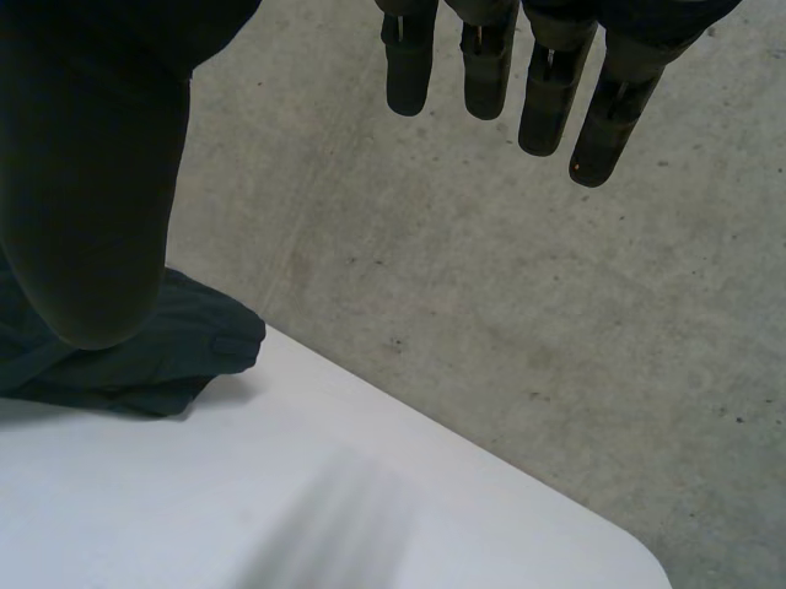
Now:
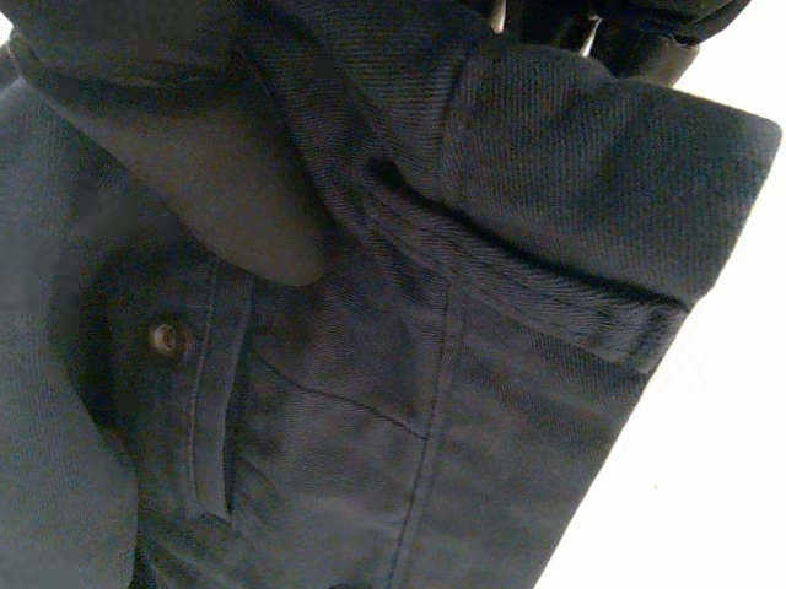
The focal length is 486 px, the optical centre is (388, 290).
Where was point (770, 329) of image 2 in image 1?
[485, 192]
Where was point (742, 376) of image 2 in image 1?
[464, 236]
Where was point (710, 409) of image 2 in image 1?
[439, 268]
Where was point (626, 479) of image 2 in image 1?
[375, 338]
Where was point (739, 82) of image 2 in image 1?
out of view
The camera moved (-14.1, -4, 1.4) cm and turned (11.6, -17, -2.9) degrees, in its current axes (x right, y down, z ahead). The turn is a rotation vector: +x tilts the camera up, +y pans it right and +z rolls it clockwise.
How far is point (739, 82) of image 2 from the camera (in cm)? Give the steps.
Match in image 1: out of view, so can't triangulate
Depth by eye ≈ 48.9 cm
